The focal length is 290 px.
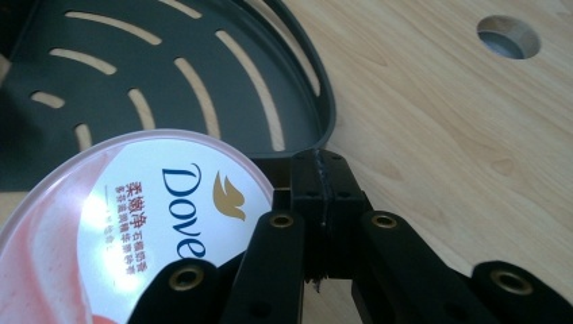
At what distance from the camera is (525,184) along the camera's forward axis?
18.2cm

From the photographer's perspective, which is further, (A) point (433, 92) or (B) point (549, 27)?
(B) point (549, 27)

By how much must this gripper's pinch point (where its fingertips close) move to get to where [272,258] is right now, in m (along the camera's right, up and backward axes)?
(-0.012, -0.013, 0.052)

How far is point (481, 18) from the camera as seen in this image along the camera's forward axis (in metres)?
0.247

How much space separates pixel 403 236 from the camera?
2.64 inches

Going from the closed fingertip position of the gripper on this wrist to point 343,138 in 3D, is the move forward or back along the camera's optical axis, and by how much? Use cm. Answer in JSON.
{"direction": "forward", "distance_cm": 8.0}

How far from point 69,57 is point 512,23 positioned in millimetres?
355

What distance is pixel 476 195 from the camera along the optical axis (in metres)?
0.178

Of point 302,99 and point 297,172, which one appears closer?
point 297,172

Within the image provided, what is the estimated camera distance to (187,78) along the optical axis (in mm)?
209

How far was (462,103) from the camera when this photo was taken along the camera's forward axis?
20.8cm

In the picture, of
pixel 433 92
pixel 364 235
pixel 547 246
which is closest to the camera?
pixel 364 235

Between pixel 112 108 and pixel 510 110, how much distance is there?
275 mm

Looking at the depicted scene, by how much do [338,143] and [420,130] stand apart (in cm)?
5.8

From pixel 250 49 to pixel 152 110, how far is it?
0.085 metres

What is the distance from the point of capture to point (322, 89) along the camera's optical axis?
0.178 meters

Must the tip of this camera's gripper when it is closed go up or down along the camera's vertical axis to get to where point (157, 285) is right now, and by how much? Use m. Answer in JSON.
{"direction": "down", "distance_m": 0.017}

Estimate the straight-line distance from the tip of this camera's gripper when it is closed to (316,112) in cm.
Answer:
9.2

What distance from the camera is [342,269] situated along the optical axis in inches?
3.16

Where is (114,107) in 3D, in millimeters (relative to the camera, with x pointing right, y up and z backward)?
(-116, 37, -198)

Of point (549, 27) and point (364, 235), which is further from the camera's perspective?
point (549, 27)

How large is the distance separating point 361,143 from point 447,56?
0.110 metres

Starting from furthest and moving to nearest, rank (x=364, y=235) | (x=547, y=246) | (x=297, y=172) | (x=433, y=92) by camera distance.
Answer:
1. (x=433, y=92)
2. (x=547, y=246)
3. (x=297, y=172)
4. (x=364, y=235)

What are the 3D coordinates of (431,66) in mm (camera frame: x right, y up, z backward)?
(110, 72, -221)

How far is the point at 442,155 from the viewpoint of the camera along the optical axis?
18.9cm

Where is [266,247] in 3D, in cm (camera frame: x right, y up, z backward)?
(-0.4, -1.9, -6.3)

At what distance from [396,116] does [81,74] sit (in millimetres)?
224
